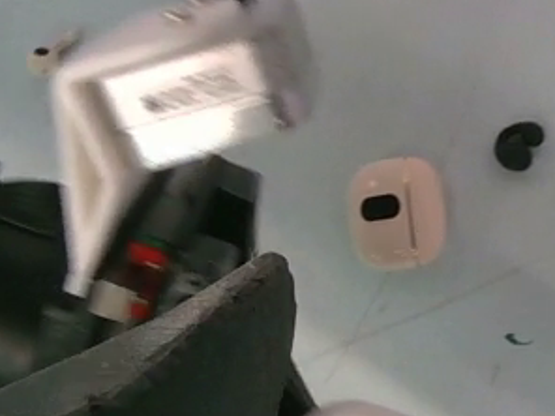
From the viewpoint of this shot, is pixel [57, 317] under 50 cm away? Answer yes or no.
yes
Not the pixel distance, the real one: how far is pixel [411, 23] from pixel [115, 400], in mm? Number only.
368
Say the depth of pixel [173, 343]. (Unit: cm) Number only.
10.7
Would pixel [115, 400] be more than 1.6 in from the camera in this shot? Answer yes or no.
yes
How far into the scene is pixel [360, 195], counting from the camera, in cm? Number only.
38.5
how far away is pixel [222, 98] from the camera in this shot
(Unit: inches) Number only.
7.2
